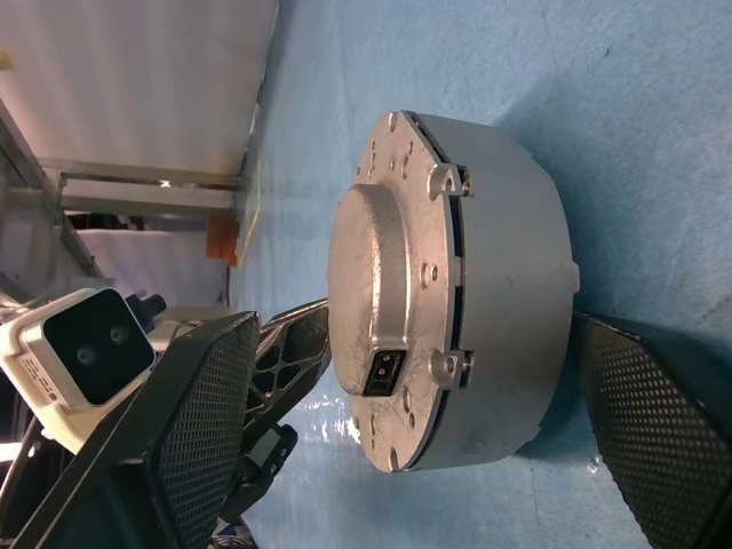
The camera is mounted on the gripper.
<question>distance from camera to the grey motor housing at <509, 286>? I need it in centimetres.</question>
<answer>8.5 cm.</answer>
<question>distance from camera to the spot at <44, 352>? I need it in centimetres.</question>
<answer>16.9 cm.</answer>
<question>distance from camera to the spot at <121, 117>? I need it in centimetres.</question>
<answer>85.1 cm.</answer>
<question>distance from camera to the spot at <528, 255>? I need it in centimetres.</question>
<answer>8.7 cm.</answer>
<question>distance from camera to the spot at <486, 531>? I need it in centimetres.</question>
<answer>13.7 cm.</answer>
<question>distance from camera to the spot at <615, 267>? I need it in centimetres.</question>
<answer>9.4 cm.</answer>
